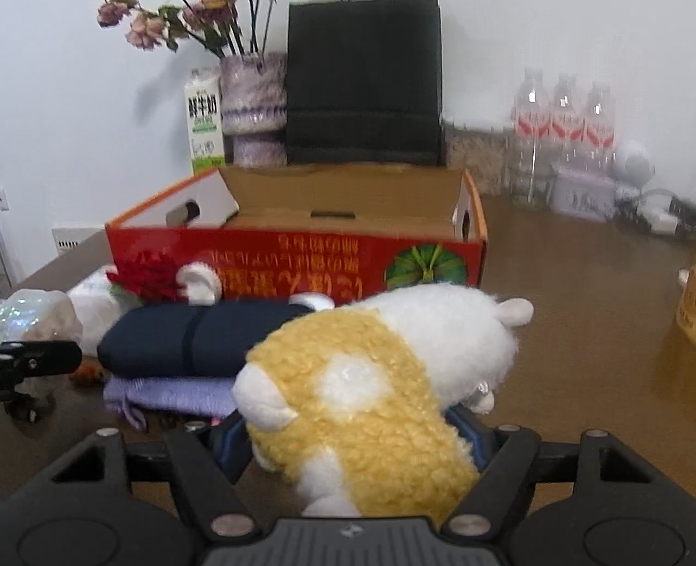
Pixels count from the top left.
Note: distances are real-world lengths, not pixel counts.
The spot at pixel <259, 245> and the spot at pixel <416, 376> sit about 0.210 m from each other.
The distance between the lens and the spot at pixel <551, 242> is 0.446 m.
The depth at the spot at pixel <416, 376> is 0.111 m.
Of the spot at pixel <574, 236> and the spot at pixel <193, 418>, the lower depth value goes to the spot at pixel <193, 418>.
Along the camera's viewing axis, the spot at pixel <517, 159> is 0.562 m out.
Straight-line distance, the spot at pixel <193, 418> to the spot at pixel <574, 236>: 0.482 m.
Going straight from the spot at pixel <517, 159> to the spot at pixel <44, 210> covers 1.421 m.
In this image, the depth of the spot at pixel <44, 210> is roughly 1.101 m.
